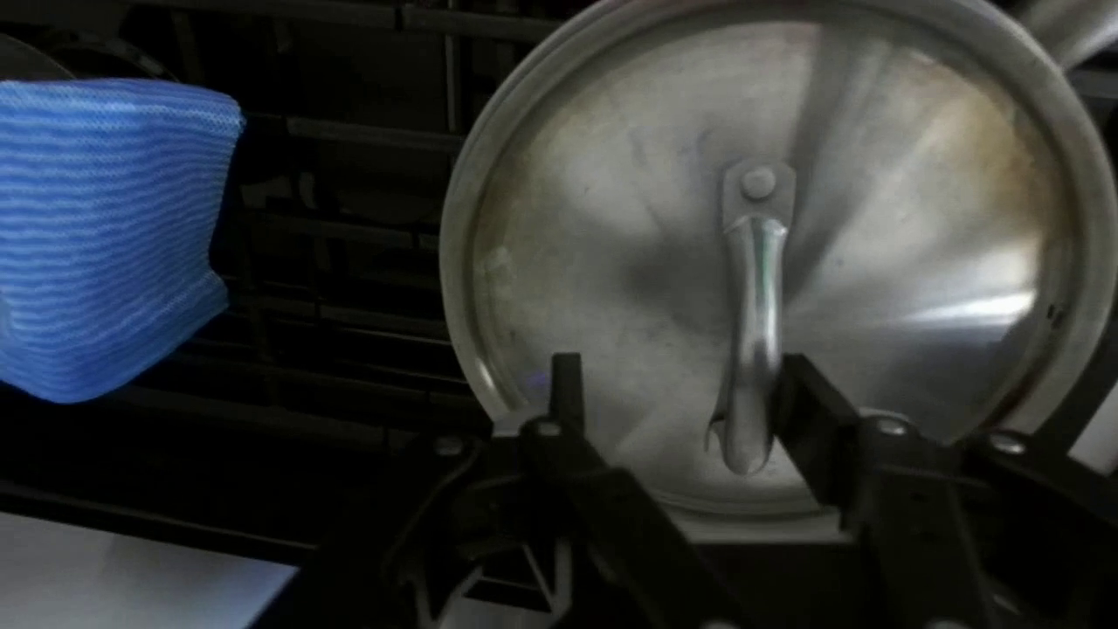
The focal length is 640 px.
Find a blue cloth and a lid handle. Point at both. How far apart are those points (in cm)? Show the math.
Blue cloth: at (105, 235), depth: about 26.8 cm
Lid handle: at (758, 306), depth: about 17.3 cm
Gap across the image: about 24.6 cm
Depth gap = 26.8 - 17.3 = 9.5 cm
Total distance = sqrt(gap across the image^2 + depth gap^2) = sqrt(24.6^2 + 9.5^2) = 26.4 cm
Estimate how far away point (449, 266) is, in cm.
20.7
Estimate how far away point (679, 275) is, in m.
0.198
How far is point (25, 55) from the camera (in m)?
0.287
